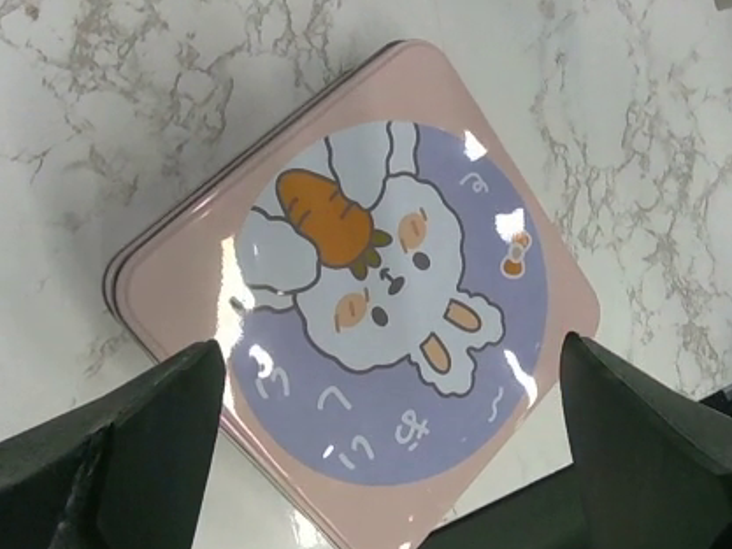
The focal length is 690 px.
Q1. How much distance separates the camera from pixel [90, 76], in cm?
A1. About 30.3 centimeters.

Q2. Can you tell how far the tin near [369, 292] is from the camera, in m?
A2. About 0.298 meters.

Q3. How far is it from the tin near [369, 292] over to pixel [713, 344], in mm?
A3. About 318 millimeters.

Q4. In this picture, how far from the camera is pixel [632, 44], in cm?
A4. About 44.4 centimeters.

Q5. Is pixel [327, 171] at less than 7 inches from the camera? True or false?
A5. False.

